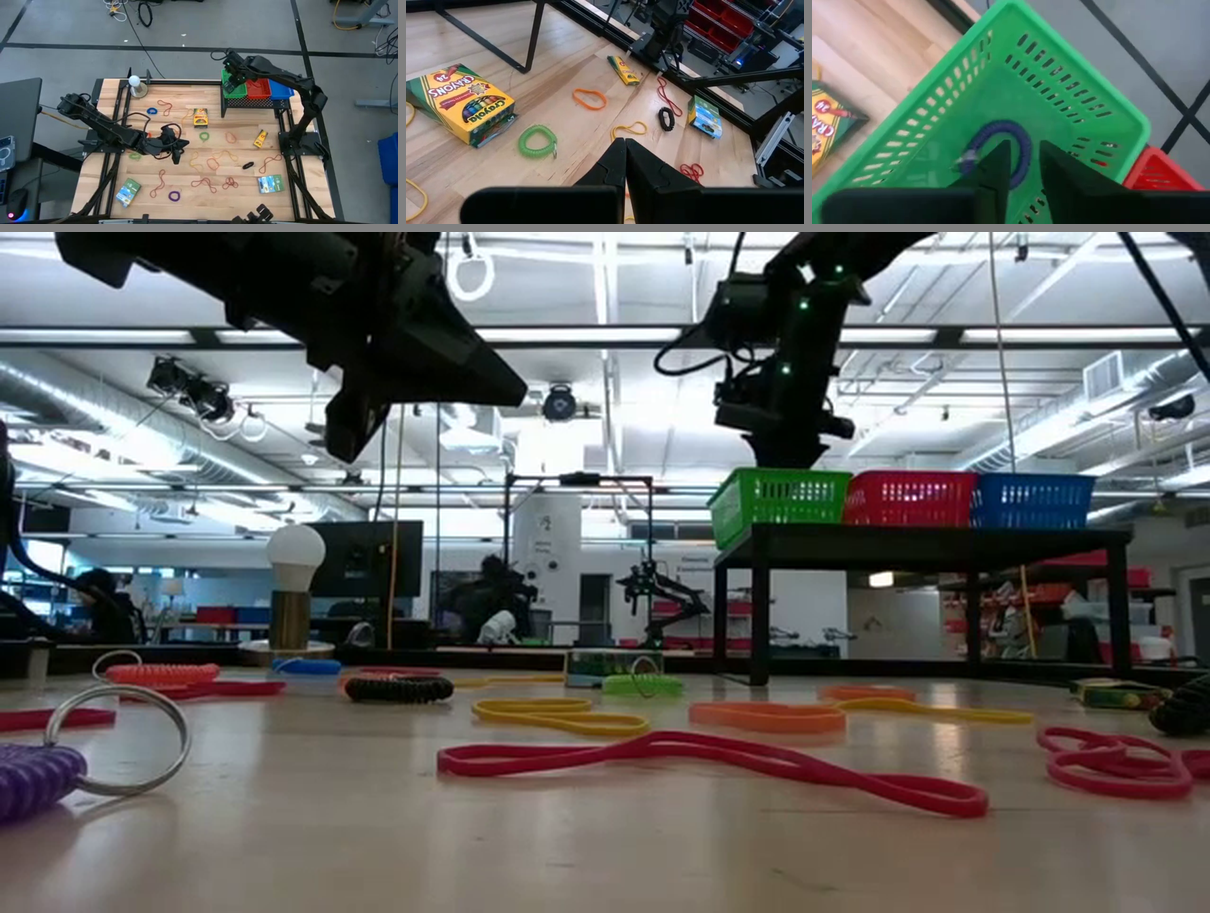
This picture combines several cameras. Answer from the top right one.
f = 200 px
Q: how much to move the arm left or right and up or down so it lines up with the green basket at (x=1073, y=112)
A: 3.8 cm right and 0.3 cm up
